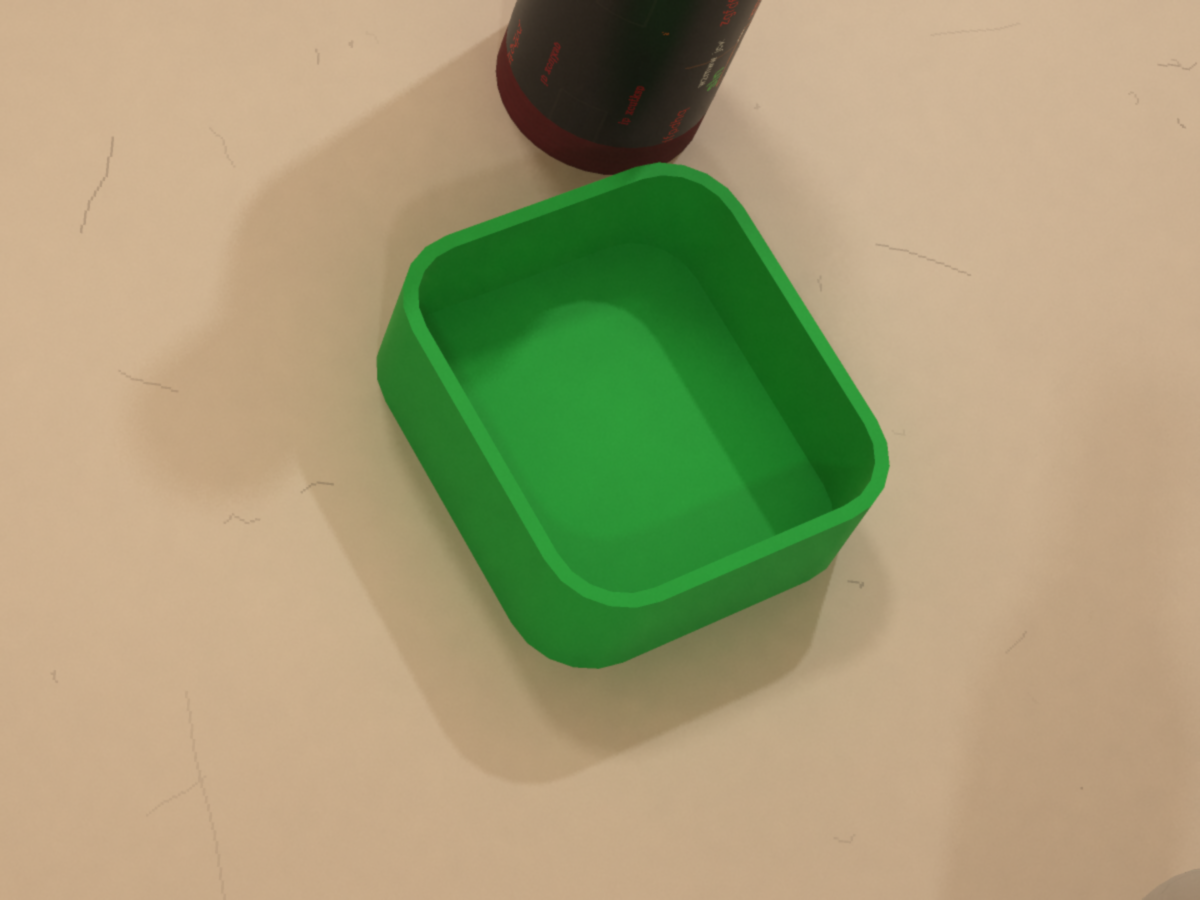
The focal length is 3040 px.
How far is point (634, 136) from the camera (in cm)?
87.9
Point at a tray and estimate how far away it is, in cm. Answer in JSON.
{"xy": [628, 413], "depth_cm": 85.7}
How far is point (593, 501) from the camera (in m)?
0.841
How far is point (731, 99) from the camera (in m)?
0.921
